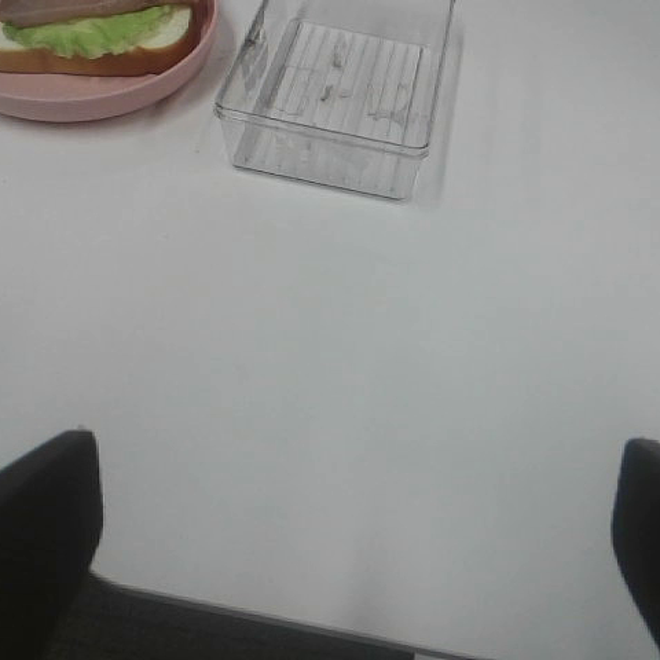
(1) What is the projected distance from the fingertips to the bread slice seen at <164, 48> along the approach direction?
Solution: 40.5 centimetres
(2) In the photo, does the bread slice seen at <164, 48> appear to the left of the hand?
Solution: Yep
